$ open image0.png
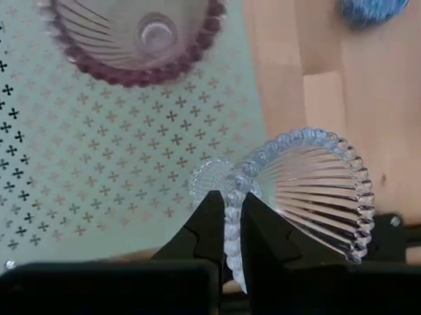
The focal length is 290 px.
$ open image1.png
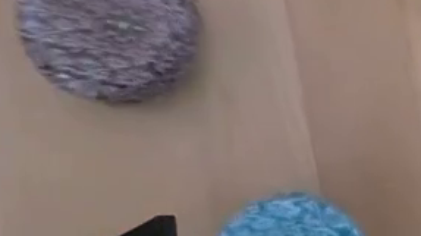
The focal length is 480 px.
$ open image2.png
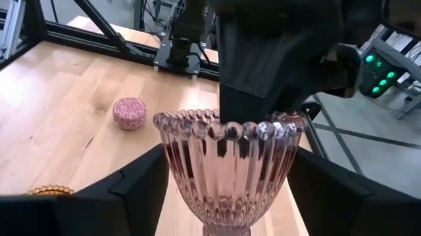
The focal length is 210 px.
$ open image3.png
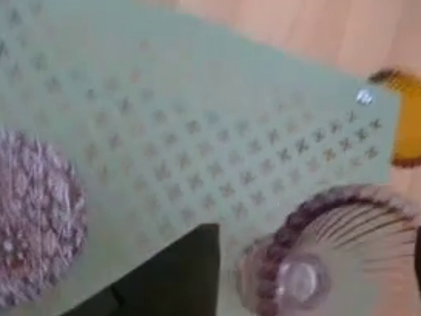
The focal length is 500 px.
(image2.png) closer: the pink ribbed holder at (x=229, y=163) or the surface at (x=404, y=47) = pink ribbed holder at (x=229, y=163)
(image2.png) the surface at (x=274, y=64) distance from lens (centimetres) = 10
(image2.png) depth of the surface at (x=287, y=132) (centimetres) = 8
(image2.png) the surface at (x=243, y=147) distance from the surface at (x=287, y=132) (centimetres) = 2
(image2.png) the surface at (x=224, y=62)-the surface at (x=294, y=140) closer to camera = surface at (x=294, y=140)
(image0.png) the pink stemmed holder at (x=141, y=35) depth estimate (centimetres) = 19
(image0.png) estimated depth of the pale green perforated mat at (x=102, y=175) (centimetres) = 19
